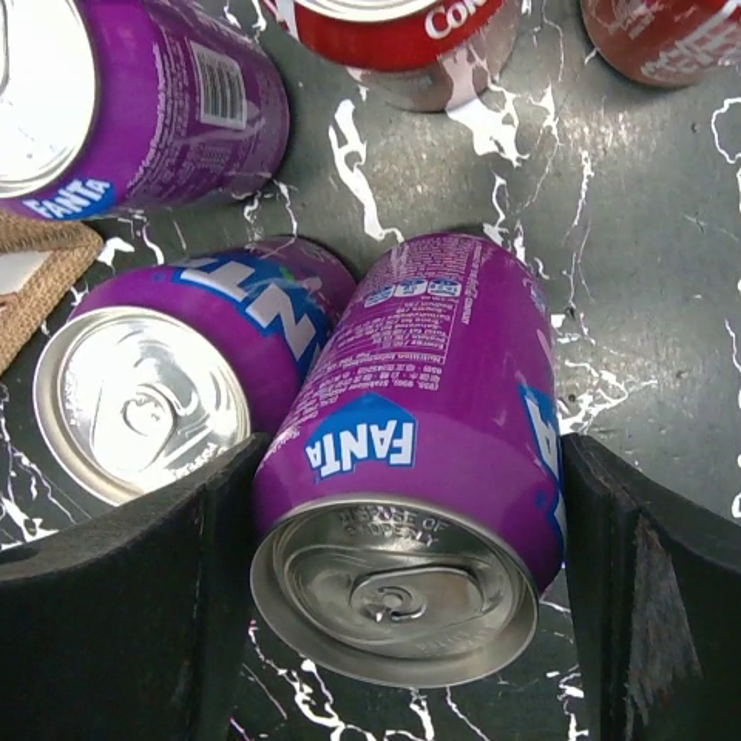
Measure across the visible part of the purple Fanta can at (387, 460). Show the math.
Actual span ≈ 5.7 cm
Endpoints: (263, 460), (561, 460)
Apparent span = 561 − 263 = 298 px
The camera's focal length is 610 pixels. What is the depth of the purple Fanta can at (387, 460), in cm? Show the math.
Depth = focal length × actual span ÷ apparent span = 610 × 5.7 ÷ 298 = 11.7 cm
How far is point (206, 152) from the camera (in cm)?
16.5
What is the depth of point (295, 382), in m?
0.157
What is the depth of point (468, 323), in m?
0.137
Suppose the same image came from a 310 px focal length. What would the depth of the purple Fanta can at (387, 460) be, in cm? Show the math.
Depth = focal length × actual span ÷ apparent span = 310 × 5.7 ÷ 298 = 5.9 cm
